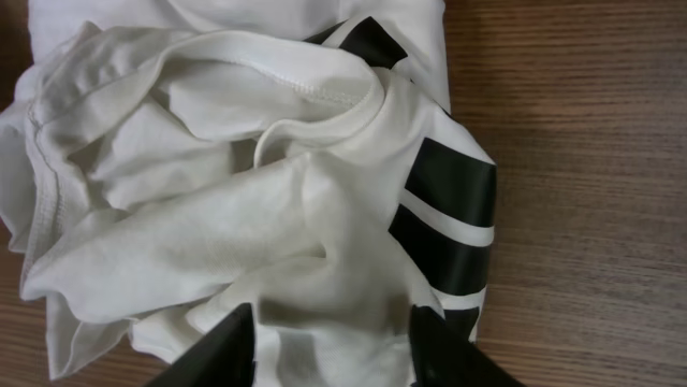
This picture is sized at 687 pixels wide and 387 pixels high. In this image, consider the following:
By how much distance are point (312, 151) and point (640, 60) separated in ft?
0.480

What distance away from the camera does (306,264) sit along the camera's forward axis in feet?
0.341

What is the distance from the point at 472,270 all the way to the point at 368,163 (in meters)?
0.057

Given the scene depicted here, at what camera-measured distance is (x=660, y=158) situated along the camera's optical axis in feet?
0.505

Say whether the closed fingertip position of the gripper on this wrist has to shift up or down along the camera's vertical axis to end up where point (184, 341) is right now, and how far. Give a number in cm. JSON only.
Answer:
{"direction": "down", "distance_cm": 2.3}

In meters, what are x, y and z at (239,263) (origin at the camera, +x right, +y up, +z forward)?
(-0.033, -0.024, 0.116)

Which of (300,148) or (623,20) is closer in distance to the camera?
(300,148)

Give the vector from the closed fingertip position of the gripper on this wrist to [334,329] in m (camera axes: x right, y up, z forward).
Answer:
(-0.001, -0.004, 0.005)

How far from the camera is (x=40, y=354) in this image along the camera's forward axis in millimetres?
270

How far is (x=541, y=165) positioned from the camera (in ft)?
0.538

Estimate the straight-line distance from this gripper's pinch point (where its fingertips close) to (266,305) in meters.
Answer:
0.023

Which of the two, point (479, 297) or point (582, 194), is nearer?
point (479, 297)

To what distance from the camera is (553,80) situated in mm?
153

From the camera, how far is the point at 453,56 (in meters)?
0.158

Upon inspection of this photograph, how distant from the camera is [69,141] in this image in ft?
0.442

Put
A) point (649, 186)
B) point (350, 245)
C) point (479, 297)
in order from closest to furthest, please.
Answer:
point (350, 245) < point (479, 297) < point (649, 186)

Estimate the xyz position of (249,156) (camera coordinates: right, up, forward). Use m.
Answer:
(-0.036, 0.014, 0.138)

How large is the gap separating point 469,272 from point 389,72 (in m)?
0.076

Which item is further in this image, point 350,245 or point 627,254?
point 627,254

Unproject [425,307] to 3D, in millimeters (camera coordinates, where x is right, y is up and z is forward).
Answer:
(21, -29, 87)

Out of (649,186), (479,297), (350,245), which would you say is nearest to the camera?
(350,245)

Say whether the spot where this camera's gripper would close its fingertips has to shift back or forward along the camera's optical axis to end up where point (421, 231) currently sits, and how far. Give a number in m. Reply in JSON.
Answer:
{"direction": "forward", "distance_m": 0.029}

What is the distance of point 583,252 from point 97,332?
23.1 cm

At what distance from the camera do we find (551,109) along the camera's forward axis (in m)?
0.157

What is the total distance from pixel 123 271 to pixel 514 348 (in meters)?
0.197

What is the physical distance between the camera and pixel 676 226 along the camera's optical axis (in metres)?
0.161

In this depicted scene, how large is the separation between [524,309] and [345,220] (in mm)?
139
